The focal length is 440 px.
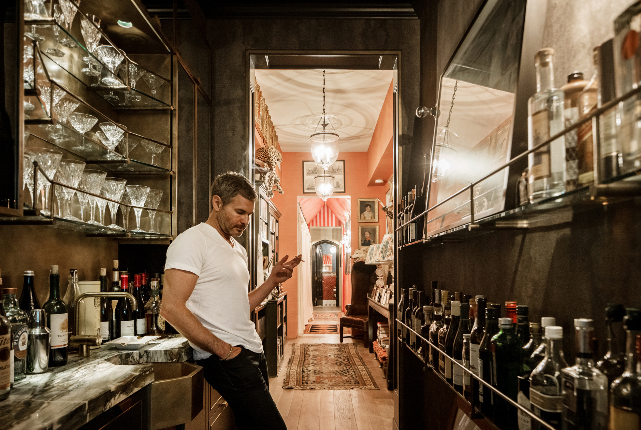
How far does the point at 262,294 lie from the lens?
242cm

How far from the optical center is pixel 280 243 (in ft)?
27.4

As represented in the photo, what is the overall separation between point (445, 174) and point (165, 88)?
1779mm

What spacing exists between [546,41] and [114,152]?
2.03 metres

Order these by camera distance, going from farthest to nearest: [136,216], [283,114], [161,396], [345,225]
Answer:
1. [345,225]
2. [283,114]
3. [136,216]
4. [161,396]

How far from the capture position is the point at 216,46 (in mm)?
3205

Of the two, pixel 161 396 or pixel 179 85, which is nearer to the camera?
pixel 161 396

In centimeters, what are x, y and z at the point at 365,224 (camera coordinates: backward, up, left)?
(-848, -19, -86)

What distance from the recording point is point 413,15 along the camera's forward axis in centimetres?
315

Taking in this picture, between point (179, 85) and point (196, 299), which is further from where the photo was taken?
point (179, 85)

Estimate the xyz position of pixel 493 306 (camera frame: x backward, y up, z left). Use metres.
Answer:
(-1.44, -0.30, -0.56)

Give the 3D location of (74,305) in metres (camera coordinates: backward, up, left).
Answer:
(-2.18, -0.44, 1.21)

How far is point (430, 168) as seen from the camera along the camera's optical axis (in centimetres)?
245

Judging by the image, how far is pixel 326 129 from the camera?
23.9ft

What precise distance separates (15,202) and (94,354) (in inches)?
36.7

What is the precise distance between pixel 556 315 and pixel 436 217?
0.88m

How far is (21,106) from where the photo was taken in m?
1.42

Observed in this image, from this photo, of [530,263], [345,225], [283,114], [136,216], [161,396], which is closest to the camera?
[530,263]

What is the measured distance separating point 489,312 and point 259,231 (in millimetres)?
3889

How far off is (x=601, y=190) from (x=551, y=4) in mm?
848

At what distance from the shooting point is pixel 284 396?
14.4 ft

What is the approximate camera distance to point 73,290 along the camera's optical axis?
86.5 inches

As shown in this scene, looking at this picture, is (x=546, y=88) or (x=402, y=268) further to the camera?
(x=402, y=268)
